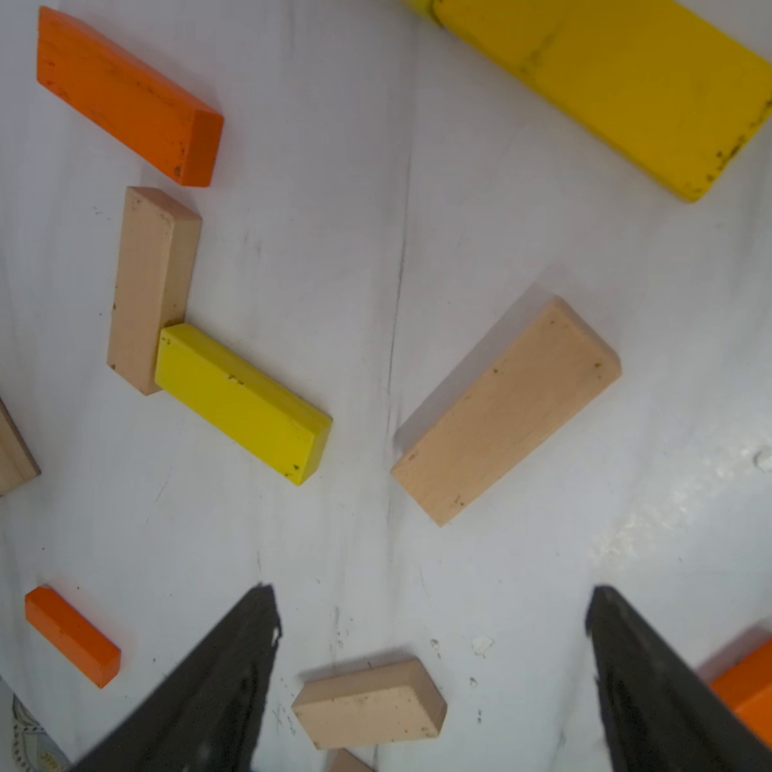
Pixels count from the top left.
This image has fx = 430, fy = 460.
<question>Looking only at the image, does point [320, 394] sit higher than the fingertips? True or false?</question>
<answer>True.</answer>
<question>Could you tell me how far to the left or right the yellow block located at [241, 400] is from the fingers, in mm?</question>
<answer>85 left</answer>
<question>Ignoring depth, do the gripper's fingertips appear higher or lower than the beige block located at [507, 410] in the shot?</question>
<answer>Lower.</answer>
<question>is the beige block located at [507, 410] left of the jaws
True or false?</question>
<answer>False.</answer>
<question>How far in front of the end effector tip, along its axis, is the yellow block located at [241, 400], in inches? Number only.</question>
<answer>4.1</answer>
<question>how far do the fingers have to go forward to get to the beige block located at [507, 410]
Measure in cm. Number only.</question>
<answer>6.6</answer>
